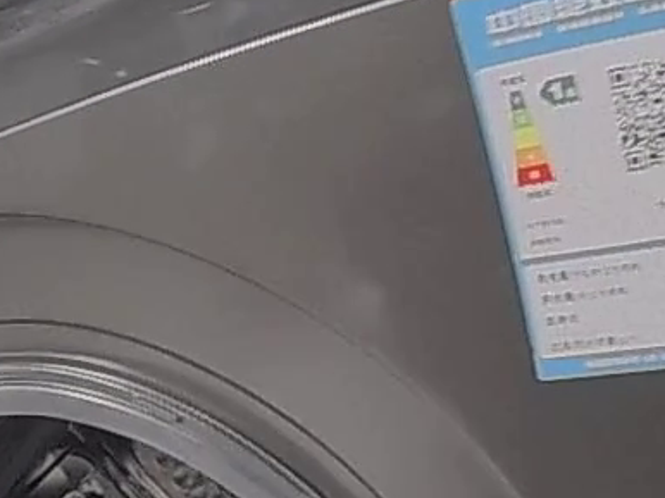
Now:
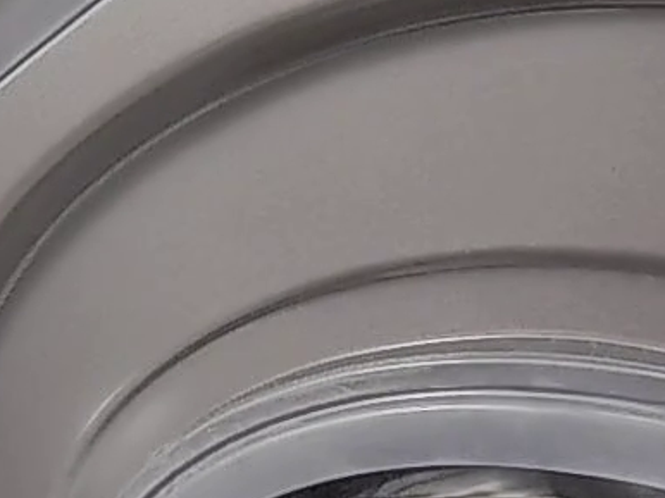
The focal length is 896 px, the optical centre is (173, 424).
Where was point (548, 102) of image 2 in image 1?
[80, 265]
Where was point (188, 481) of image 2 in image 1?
out of view
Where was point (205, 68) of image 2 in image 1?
out of view
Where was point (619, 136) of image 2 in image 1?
[110, 284]
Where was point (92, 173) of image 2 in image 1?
out of view
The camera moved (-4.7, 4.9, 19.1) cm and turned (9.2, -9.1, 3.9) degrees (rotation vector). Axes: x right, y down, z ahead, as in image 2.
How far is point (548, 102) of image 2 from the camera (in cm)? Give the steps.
Same point in image 1: (80, 265)
Lens distortion: too large to triangulate
Depth ≈ 13.9 cm
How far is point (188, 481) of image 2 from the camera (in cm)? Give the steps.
Same point in image 1: out of view, so can't triangulate
Depth ≈ 22.0 cm
